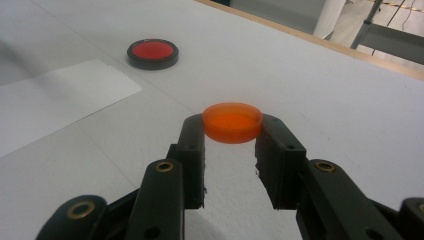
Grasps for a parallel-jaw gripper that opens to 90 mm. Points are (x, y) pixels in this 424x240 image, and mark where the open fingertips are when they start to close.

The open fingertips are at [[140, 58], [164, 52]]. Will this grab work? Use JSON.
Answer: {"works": false, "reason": "too_narrow"}

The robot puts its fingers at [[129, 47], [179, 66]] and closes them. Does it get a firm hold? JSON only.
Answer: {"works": true}

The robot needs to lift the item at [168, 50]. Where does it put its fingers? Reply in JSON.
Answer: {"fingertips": [[119, 57], [185, 54]]}

